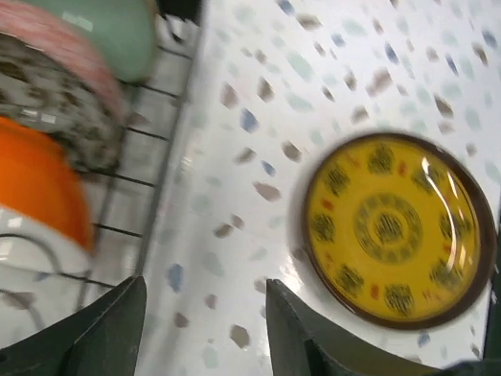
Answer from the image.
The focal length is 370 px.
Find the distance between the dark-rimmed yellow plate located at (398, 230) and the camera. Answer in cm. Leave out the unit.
28.7
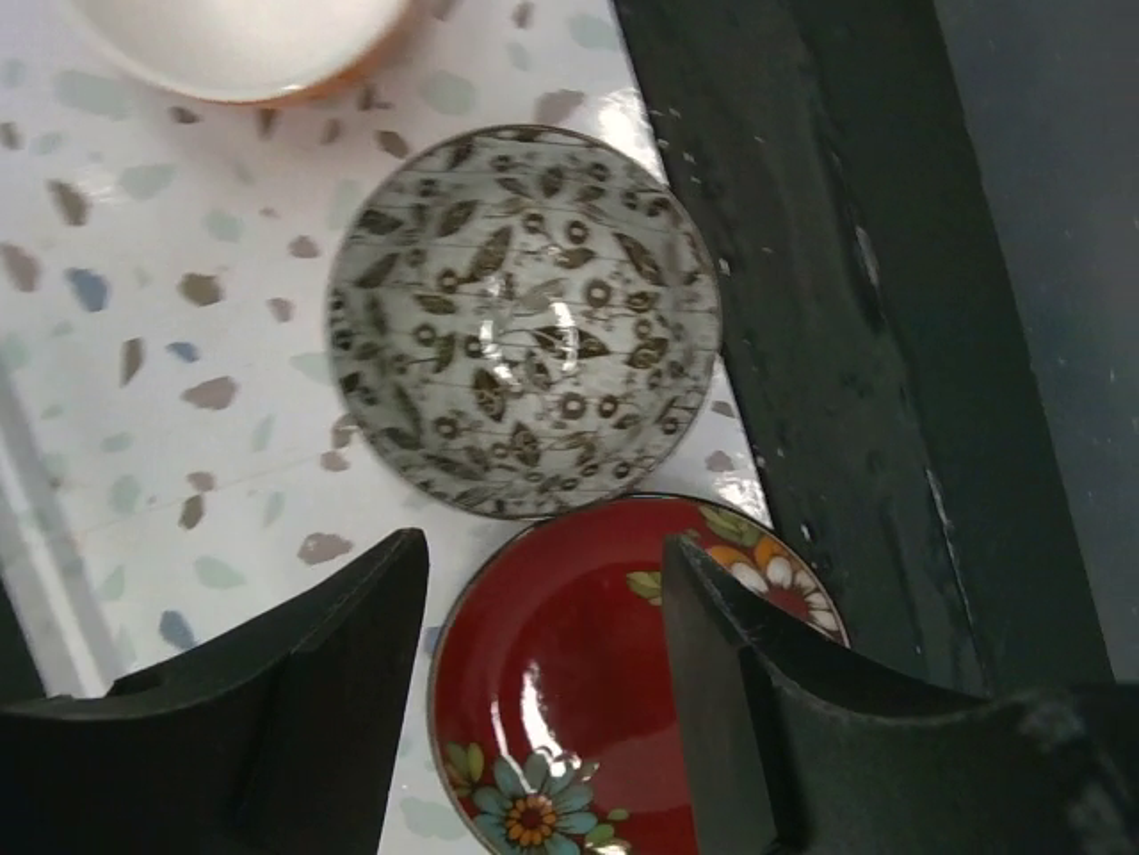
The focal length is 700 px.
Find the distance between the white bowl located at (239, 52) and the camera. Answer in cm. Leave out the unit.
25.4
